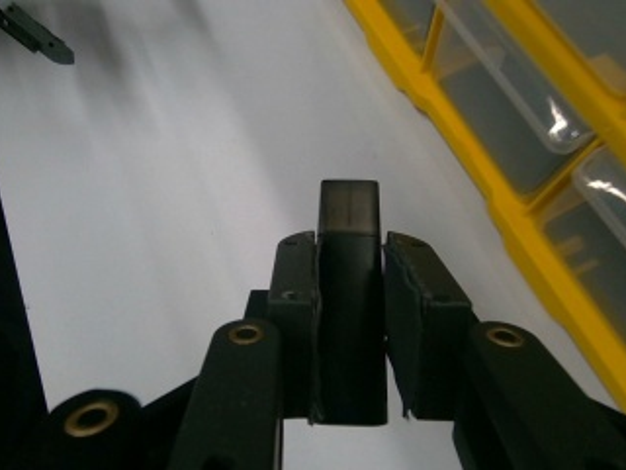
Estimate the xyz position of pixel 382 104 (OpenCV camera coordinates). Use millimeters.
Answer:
(52, -98, 321)

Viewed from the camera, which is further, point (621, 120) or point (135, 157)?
point (135, 157)

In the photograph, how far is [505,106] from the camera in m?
0.239

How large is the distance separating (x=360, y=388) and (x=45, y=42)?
0.971 ft

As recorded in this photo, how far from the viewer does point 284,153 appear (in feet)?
1.020

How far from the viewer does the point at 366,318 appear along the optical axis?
86mm

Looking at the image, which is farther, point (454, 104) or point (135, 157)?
point (135, 157)

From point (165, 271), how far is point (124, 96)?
6.10 inches

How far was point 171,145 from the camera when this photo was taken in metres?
0.319

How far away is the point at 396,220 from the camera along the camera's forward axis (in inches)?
11.32

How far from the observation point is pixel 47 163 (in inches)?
12.58

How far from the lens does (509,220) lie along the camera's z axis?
10.20 inches

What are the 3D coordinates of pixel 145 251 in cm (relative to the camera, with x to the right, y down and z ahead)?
(-11.4, 1.1, 29.0)

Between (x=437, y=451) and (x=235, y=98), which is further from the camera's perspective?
(x=235, y=98)

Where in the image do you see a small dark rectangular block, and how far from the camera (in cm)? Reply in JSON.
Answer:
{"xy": [349, 294], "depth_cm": 8.7}

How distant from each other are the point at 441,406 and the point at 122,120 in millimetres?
332

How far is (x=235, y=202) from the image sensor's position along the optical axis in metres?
0.299

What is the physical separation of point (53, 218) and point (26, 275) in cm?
4.3
